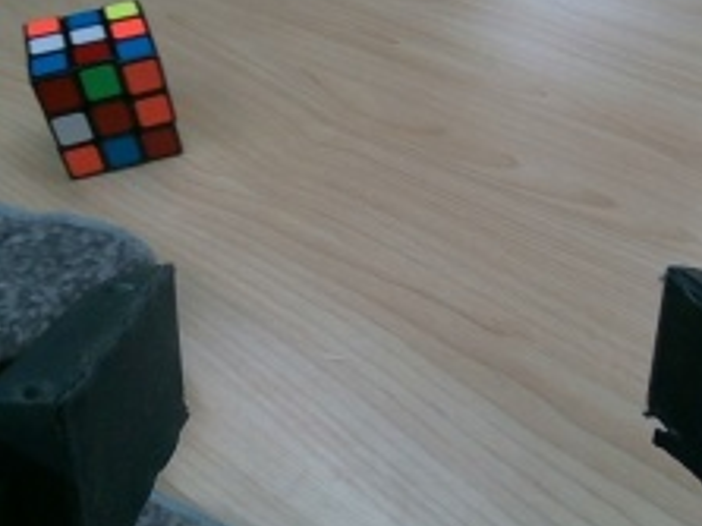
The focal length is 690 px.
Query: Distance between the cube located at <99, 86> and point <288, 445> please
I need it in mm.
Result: 182 mm
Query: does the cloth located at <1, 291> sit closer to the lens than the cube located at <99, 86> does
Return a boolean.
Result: True
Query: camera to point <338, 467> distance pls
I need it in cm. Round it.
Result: Its depth is about 22 cm.
